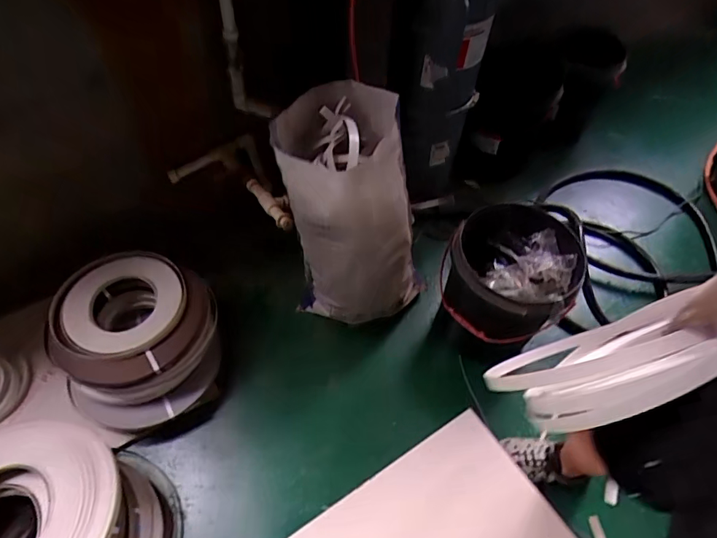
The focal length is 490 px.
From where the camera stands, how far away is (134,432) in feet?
4.405

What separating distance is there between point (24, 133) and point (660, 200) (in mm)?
2297

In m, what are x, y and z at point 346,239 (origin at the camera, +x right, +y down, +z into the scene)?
(-0.031, -0.075, 1.241)

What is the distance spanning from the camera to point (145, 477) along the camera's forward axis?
4.205ft

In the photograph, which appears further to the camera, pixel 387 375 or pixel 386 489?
pixel 387 375

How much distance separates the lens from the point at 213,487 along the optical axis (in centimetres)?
130.4

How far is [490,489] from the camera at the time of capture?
1.142 meters

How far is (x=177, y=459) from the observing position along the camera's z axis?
132.8 cm

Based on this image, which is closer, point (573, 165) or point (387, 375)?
point (387, 375)

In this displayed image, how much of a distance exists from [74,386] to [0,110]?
2.269 feet

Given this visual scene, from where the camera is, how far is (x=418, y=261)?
70.84 inches

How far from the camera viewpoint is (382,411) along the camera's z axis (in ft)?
4.869

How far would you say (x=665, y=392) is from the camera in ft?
1.856

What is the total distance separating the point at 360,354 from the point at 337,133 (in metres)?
0.705

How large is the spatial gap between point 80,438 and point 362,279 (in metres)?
0.797

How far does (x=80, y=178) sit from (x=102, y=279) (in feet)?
0.968

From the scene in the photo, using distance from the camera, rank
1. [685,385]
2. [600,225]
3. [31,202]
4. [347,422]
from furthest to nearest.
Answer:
[600,225], [347,422], [31,202], [685,385]

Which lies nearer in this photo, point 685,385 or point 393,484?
point 685,385

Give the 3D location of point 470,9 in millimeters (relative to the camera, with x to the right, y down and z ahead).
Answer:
(317, -735, 1374)

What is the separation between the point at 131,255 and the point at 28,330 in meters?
0.434

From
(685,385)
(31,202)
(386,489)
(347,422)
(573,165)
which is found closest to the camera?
(685,385)

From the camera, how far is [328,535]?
1.044 metres

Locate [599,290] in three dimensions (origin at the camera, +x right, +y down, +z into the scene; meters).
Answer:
(0.869, 0.079, 1.750)
